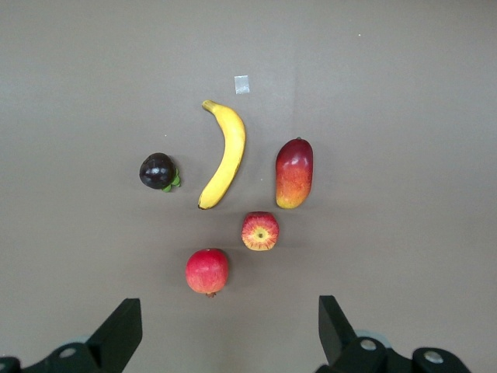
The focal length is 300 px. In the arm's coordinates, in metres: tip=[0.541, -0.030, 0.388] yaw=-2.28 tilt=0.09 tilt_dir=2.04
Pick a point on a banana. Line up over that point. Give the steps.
Banana: at (231, 126)
Going straight down, the gripper lands at: (253, 186)
Gap right in the picture ~ -0.032 m
Gap up in the picture ~ 0.108 m
Picture right, in the arm's axes = (cos(yaw), sin(yaw)) = (cos(-2.28), sin(-2.28)) = (-0.651, -0.759)
Picture up, in the arm's axes = (-sin(yaw), cos(yaw)) = (0.759, -0.651)
Move = gap right * picture right + gap up * picture up = -0.032 * (-0.651, -0.759) + 0.108 * (0.759, -0.651) = (0.103, -0.046) m
Target = tip + move = (0.541, -0.030) + (0.103, -0.046) = (0.644, -0.076) m
Length of the move = sqrt(0.103**2 + (-0.046)**2) = 0.113 m
Lined up to begin with (within 0.02 m)? 0.113 >= 0.02, so no
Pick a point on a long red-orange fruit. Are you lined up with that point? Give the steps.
Long red-orange fruit: at (293, 159)
Going straight down, the gripper lands at: (253, 186)
Gap right in the picture ~ 0.069 m
Gap up in the picture ~ 0.051 m
Picture right, in the arm's axes = (cos(yaw), sin(yaw)) = (cos(-2.28), sin(-2.28)) = (-0.651, -0.759)
Picture up, in the arm's axes = (-sin(yaw), cos(yaw)) = (0.759, -0.651)
Move = gap right * picture right + gap up * picture up = 0.069 * (-0.651, -0.759) + 0.051 * (0.759, -0.651) = (-0.006, -0.086) m
Target = tip + move = (0.541, -0.030) + (-0.006, -0.086) = (0.535, -0.116) m
Length of the move = sqrt((-0.006)**2 + (-0.086)**2) = 0.086 m
Lined up (within 0.02 m)? 0.086 >= 0.02, so no
